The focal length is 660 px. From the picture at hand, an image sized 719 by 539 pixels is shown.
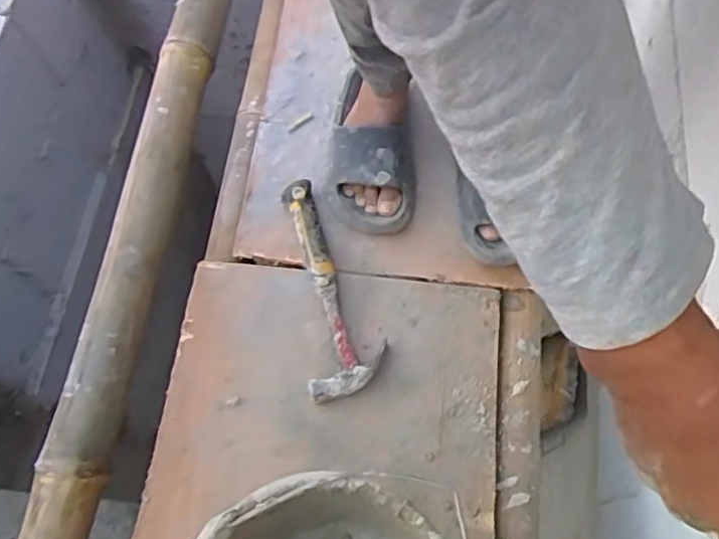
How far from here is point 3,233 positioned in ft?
3.980

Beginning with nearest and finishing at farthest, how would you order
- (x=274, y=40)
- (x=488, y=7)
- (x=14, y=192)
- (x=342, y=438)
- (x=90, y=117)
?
(x=488, y=7) → (x=342, y=438) → (x=274, y=40) → (x=14, y=192) → (x=90, y=117)

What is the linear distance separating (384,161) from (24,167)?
2.548 feet

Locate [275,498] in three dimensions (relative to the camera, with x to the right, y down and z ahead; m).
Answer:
(-0.071, 0.194, 0.561)

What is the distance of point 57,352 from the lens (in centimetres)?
137.2

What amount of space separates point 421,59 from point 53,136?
1272 millimetres

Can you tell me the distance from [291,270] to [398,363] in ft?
0.589

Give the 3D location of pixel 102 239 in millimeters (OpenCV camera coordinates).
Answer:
(-577, -67, 1500)

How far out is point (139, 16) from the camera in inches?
60.60

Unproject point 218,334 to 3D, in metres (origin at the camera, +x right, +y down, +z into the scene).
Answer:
(-0.170, 0.078, 0.802)

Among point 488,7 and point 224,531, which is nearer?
point 488,7

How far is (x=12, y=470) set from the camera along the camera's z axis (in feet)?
4.056

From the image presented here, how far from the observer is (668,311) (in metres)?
0.251

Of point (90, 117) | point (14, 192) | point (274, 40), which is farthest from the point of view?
point (90, 117)

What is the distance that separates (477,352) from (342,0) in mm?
422

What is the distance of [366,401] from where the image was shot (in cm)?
76.2

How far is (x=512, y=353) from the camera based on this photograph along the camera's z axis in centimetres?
79.5

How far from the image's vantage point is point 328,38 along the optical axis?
0.944 meters

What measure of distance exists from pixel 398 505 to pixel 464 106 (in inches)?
16.44

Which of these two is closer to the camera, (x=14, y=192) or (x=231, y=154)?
(x=231, y=154)

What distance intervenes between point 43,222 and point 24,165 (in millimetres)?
127

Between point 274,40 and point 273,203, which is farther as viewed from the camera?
point 274,40

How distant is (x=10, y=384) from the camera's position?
1251mm
